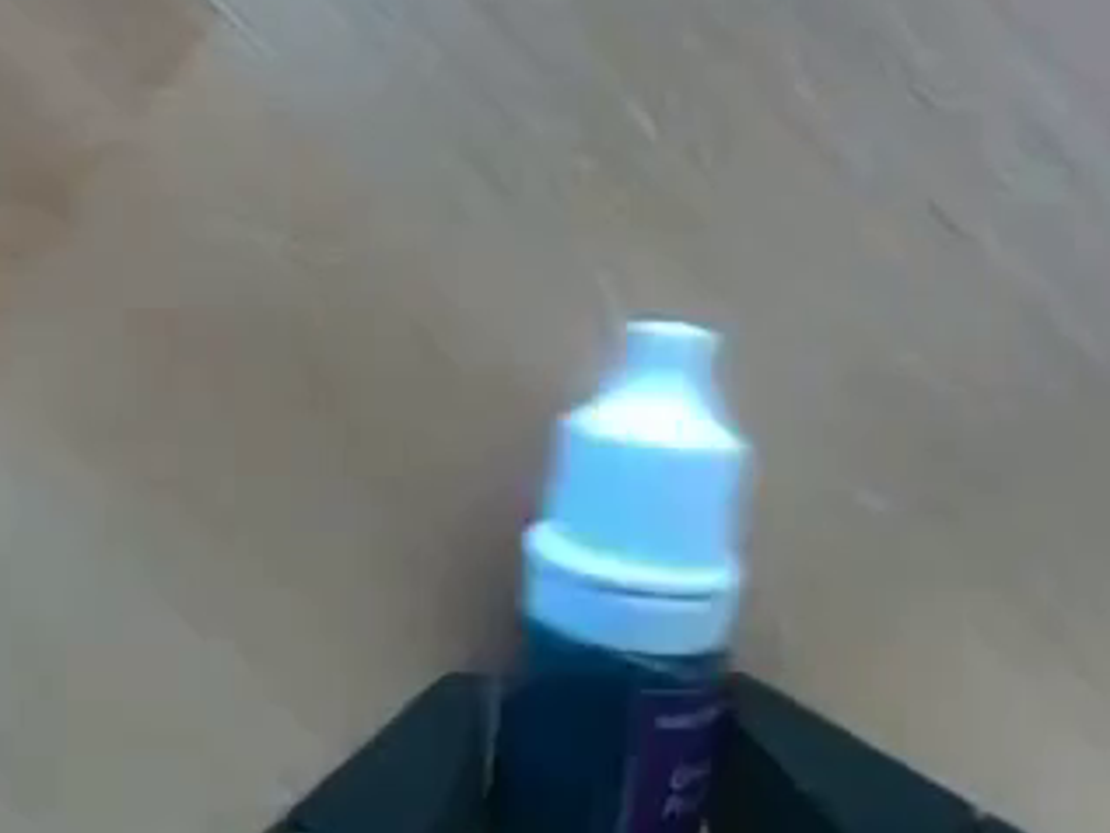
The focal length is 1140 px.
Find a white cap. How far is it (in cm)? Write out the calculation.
Position in the image: (635, 540)
Endpoints: (628, 648), (646, 320)
Apparent size = √((646 - 628)² + (648 - 320)²) = 328 px
Actual size ≈ 2.8 cm
Distance = focal length · actual size / apparent size = 1140 · 2.8 / 328 = 9.7 cm
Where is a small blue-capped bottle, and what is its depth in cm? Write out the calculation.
Position in the image: (611, 708)
Endpoints: (528, 596), (729, 626)
Apparent size = √((729 - 528)² + (626 - 596)²) = 203 px
Actual size ≈ 1.6 cm
Distance = focal length · actual size / apparent size = 1140 · 1.6 / 203 = 9.0 cm
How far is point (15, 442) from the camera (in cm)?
10.5
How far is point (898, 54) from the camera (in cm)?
9.3
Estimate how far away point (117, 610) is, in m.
0.109
